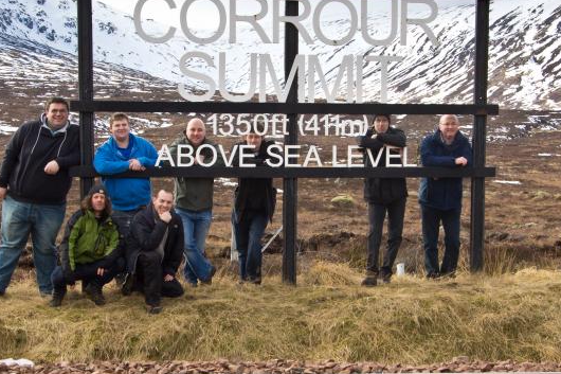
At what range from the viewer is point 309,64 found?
27.9ft

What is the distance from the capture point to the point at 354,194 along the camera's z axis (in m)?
29.3

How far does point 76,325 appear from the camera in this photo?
692 cm

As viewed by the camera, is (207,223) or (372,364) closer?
(372,364)

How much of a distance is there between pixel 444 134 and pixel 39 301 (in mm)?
4644

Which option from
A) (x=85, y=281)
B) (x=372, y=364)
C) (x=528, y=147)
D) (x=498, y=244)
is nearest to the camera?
(x=372, y=364)

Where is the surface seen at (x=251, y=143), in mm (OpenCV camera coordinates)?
(-315, -469, 8591)

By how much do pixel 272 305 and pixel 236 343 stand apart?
2.71 feet

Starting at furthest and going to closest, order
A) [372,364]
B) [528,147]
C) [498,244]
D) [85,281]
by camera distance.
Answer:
[528,147] → [498,244] → [85,281] → [372,364]

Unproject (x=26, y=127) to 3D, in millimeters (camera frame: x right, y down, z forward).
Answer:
(-2558, -598, 7974)

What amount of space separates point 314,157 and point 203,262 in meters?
1.74

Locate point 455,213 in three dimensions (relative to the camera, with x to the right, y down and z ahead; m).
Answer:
(1.97, 0.30, 9.02)

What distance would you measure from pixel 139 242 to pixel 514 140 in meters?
61.5

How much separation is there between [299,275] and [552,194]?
74.6ft

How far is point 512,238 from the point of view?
18773 mm

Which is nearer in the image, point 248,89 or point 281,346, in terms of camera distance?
point 281,346

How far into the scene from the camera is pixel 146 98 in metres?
75.3

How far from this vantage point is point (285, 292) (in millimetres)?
8168

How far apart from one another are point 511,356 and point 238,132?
355 centimetres

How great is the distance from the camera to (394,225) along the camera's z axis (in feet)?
29.1

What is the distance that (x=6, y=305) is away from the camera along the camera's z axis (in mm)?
7514

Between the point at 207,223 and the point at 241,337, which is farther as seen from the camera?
the point at 207,223

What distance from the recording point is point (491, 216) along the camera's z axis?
78.9 feet
